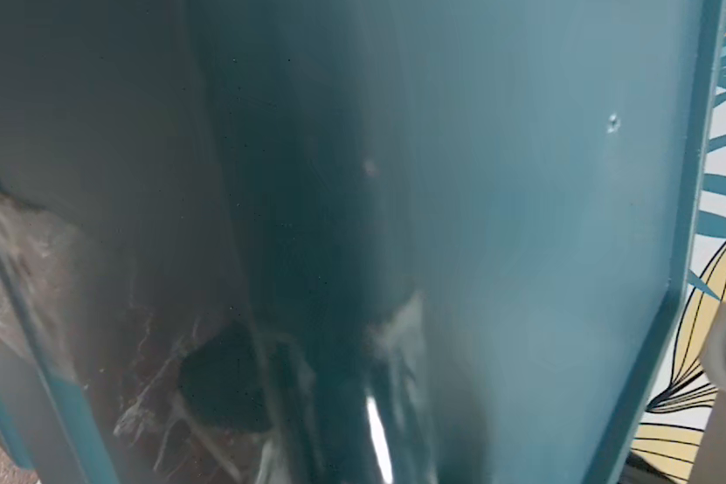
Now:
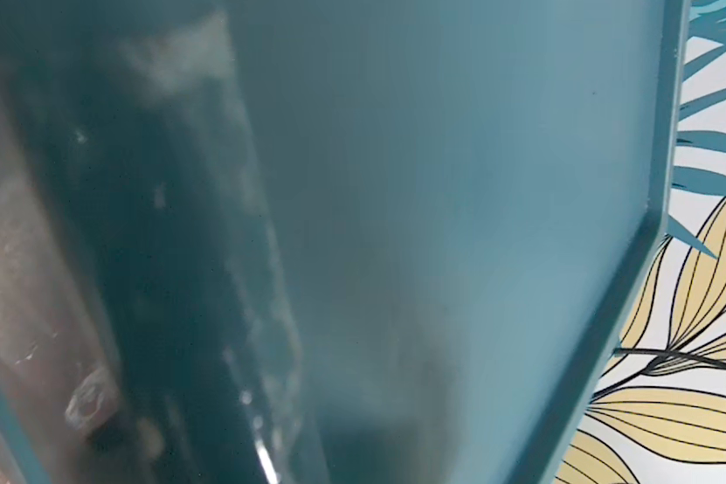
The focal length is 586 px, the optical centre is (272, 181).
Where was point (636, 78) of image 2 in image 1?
[662, 185]
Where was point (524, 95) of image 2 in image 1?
[581, 230]
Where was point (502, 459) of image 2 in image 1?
out of view
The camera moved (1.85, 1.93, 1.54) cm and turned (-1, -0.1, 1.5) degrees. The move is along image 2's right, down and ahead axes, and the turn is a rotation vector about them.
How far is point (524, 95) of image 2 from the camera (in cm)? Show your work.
Same point in image 1: (581, 230)
Lens distortion: small
Without the rotation = (581, 230) rotated by (1, 0.1, -1.5) degrees = (583, 212)
Parallax in y = 212 - 95 = 117 px
Pixels from centre = 212 - 181 = 31 px
Depth = (focal length * move down - pixels from centre * move ahead) / parallax = (586 * 1.93 - 31 * 1.54) / 117 = (1130.98 - 47.74) / 117 = 1083.24 / 117 = 9.3 cm
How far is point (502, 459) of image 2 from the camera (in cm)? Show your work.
Same point in image 1: out of view, so can't triangulate
Depth by eye ≈ 12.0 cm
